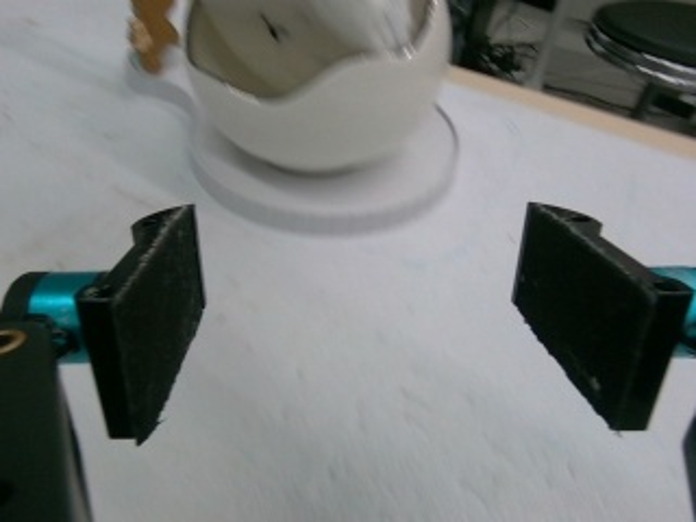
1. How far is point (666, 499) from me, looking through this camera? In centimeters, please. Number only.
17.2
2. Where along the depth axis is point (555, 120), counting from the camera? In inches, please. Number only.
13.9
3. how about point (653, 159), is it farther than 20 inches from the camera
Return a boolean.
false
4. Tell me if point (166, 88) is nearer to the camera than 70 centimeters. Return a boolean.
true
